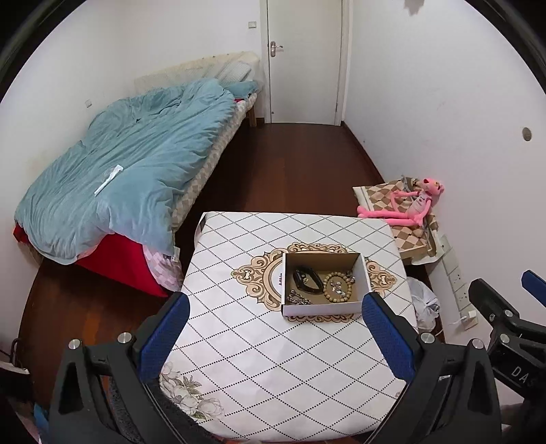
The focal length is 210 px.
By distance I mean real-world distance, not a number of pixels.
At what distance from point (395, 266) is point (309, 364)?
1.128 feet

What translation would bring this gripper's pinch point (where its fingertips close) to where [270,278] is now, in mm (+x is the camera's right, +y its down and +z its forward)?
(-10, 76, 364)

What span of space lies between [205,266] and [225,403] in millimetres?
337

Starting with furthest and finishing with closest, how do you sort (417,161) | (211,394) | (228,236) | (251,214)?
(417,161) > (251,214) > (228,236) > (211,394)

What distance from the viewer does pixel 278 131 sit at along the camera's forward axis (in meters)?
2.183

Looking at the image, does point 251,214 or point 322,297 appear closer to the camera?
point 322,297

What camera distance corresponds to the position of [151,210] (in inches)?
20.21

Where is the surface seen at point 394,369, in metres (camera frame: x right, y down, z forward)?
(0.054, 0.062, 0.067)

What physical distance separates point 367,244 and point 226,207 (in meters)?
0.991

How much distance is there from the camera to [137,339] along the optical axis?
0.216 feet

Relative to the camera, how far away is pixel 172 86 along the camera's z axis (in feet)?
4.858

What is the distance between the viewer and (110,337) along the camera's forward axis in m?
0.739

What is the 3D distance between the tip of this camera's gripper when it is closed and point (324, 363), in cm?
33.8

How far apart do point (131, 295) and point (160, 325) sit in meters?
1.157

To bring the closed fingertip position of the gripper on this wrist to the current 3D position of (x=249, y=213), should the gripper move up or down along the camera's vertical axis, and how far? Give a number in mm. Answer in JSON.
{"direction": "up", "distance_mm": 90}

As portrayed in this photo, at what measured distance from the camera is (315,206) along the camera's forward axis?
4.407 ft

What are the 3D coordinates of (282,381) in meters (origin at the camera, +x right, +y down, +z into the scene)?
(0.015, 0.291, 0.335)

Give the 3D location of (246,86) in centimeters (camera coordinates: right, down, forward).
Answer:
(-26.3, -138.6, 163.8)

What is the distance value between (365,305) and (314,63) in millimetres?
2548

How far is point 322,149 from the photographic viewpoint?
1890 mm

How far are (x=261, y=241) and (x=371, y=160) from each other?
58.84 inches

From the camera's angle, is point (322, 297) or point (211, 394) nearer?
point (211, 394)

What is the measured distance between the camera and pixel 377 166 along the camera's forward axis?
1.490m

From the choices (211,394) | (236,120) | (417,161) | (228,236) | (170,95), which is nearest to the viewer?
(211,394)

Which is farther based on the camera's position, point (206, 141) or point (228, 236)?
point (206, 141)

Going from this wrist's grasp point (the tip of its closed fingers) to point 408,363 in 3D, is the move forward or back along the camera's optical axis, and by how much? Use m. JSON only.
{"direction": "back", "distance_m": 0.072}

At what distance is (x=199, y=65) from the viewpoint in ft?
5.444
